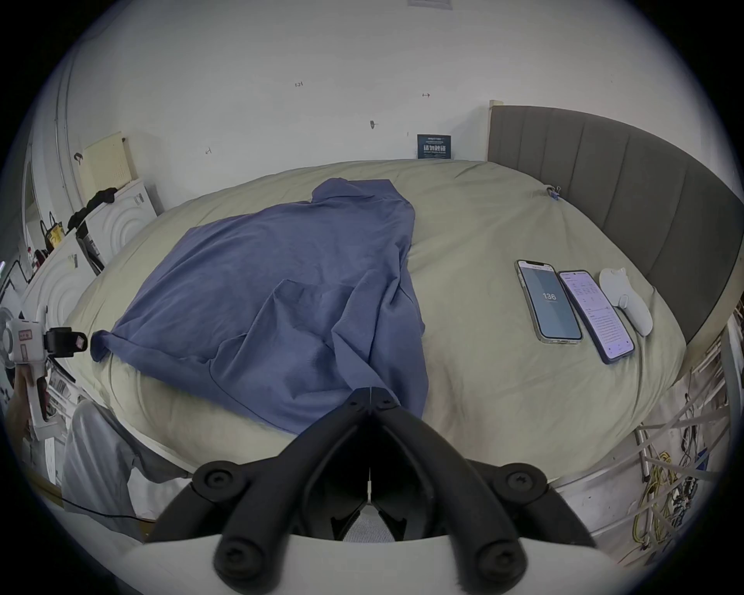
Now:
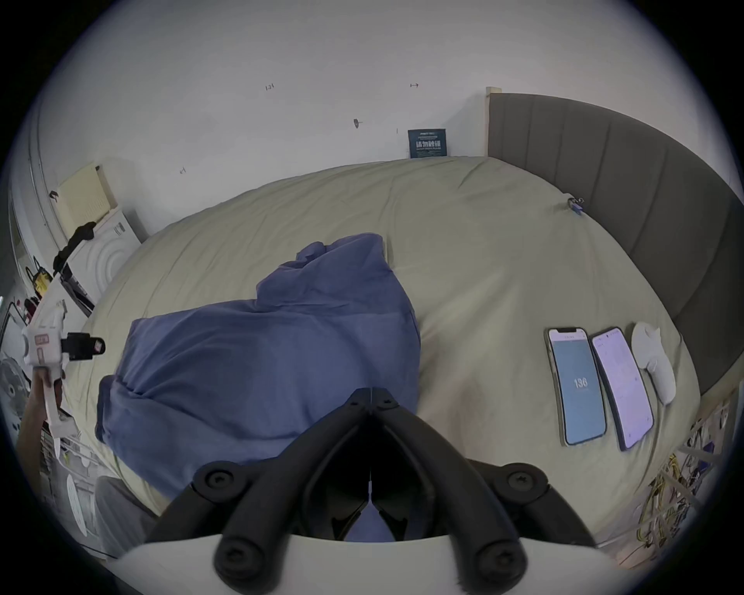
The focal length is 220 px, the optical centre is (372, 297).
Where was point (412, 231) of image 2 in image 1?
[411, 199]
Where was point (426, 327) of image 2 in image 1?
[416, 248]
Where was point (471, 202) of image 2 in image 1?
[462, 185]
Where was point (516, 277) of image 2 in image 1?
[492, 229]
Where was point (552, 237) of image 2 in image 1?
[529, 211]
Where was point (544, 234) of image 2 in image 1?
[522, 208]
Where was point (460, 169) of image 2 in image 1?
[460, 166]
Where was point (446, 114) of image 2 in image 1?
[452, 122]
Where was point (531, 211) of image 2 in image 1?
[514, 194]
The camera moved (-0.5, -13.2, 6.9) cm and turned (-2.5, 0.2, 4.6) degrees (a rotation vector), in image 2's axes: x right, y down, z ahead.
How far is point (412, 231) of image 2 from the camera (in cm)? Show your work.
In image 1: (411, 199)
Lens distortion: too large to triangulate
Depth ≈ 39.4 cm
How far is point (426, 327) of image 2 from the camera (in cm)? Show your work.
In image 1: (416, 248)
Lens distortion: small
Corrected for the turn = (416, 248) rotated by (2.5, -0.2, -4.6) degrees = (411, 234)
Disparity in y = 234 - 327 = -93 px
Pixels from centre = 234 - 297 = -63 px
Depth = (focal length × move down - pixels from centre × move ahead) / disparity = (220 × (-13.2) - (-63) × 6.9) / (-93) = (-2904 - (-434.7)) / (-93) = -2469.3 / (-93) = 26.6 cm
